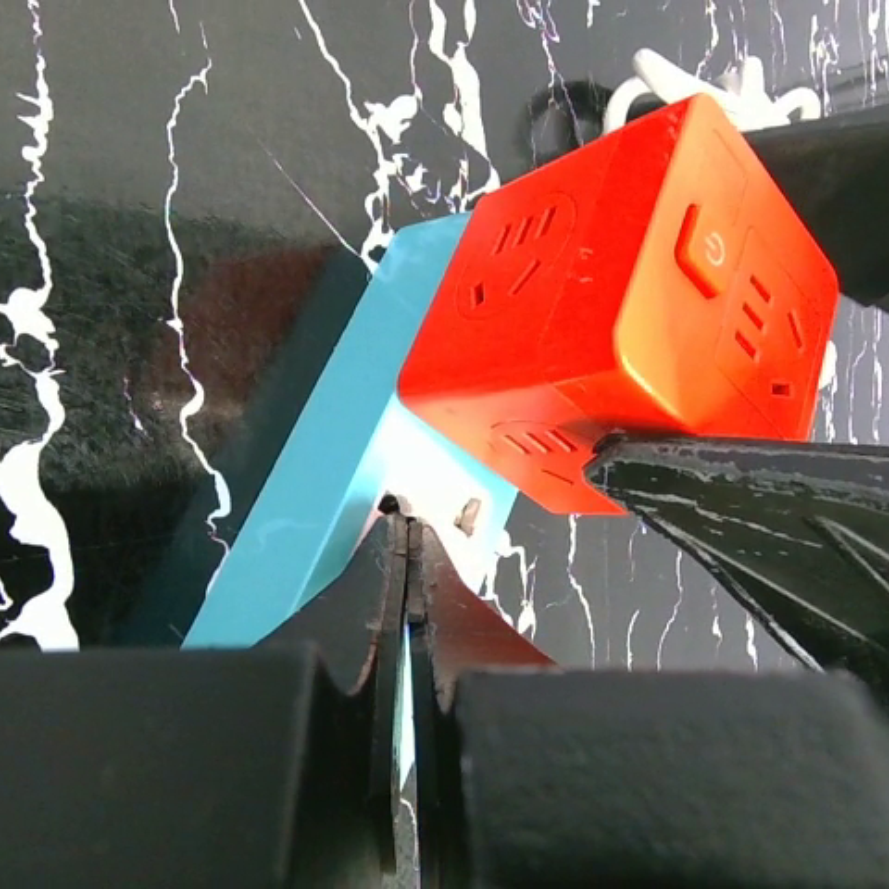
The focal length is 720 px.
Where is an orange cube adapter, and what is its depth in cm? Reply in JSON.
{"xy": [634, 287], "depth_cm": 11.2}
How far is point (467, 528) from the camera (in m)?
0.170
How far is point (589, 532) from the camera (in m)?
0.263
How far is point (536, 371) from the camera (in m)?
0.120
